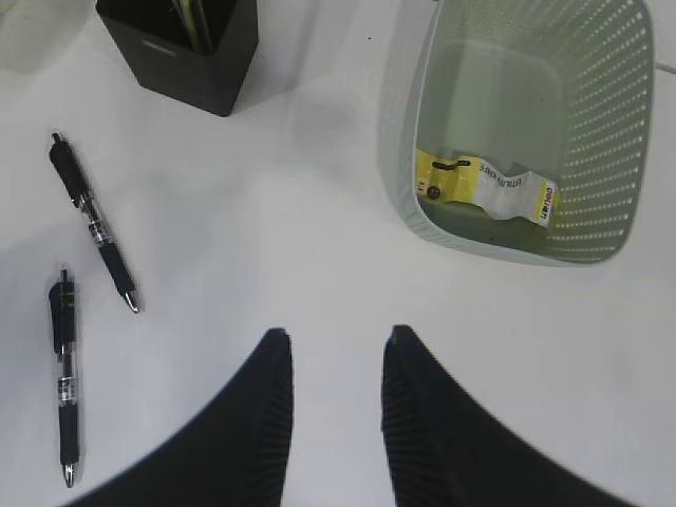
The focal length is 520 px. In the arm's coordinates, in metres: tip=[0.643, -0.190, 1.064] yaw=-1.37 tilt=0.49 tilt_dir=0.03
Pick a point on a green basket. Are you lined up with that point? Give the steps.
Green basket: at (407, 158)
Spot straight below the gripper: (296, 287)
Error right in the image ~ 0.073 m
Error up in the image ~ 0.088 m
Image right, in the arm's axes = (cos(yaw), sin(yaw)) = (cos(-1.37), sin(-1.37)) = (0.199, -0.980)
Image up, in the arm's axes = (-sin(yaw), cos(yaw)) = (0.980, 0.199)
Move = error right * image right + error up * image up = 0.073 * (0.199, -0.980) + 0.088 * (0.980, 0.199) = (0.101, -0.054) m
New position = tip + move = (0.643, -0.190) + (0.101, -0.054) = (0.744, -0.244) m
Distance to move = sqrt(0.101**2 + (-0.054)**2) = 0.115 m
Lined up (within 0.02 m)? 0.115 >= 0.02, so no
